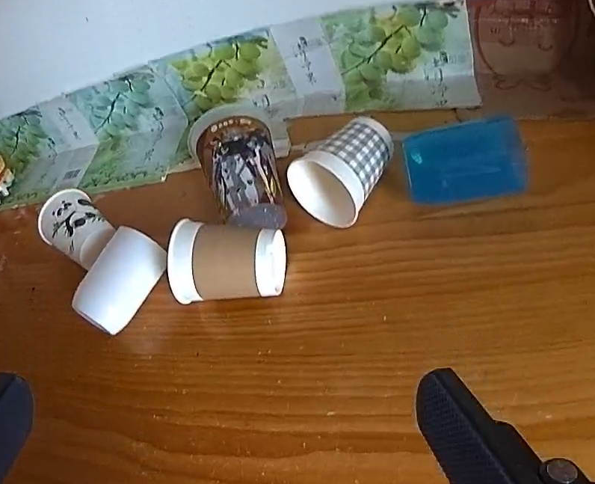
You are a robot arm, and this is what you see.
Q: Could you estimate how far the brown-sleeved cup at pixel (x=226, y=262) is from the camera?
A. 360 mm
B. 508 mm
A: A. 360 mm
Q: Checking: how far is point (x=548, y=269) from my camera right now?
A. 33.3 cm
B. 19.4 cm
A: A. 33.3 cm
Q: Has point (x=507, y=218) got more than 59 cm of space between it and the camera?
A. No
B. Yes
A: A. No
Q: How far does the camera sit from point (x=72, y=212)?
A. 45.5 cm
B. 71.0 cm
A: A. 45.5 cm
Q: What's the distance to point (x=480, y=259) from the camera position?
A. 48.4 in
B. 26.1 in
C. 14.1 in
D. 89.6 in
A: C. 14.1 in
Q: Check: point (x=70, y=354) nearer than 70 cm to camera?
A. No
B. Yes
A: B. Yes
